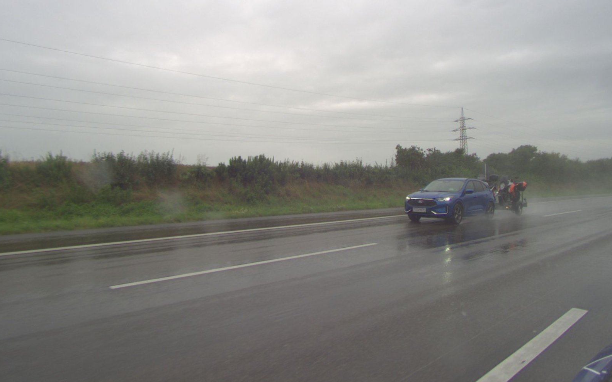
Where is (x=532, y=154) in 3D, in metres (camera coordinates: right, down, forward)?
(29.36, -4.54, 51.14)

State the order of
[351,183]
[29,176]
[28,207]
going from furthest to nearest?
[351,183], [29,176], [28,207]

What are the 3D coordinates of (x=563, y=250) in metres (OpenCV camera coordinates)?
(5.46, 1.21, 8.48)

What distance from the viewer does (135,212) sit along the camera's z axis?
15.0 m

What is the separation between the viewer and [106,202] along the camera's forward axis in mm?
15001

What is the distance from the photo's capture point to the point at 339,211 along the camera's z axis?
18.5 metres

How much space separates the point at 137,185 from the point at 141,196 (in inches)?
40.6

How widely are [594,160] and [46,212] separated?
91.4 m

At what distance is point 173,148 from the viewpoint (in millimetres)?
19070

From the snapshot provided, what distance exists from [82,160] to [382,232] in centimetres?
1802

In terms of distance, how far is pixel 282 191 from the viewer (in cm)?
2201

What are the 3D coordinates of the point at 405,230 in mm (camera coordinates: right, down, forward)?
(2933, 1110, 11541)

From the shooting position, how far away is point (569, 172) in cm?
6061

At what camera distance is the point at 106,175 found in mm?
16200

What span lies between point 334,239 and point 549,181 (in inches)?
2177

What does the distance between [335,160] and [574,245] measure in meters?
19.9

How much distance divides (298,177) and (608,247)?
57.1 feet

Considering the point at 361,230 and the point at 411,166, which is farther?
the point at 411,166

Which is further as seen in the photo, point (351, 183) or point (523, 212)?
point (351, 183)

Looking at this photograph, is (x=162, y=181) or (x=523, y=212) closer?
(x=523, y=212)

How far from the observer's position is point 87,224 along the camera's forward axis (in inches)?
479

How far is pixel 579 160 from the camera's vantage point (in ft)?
227

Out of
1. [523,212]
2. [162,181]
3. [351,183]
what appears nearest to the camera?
[523,212]
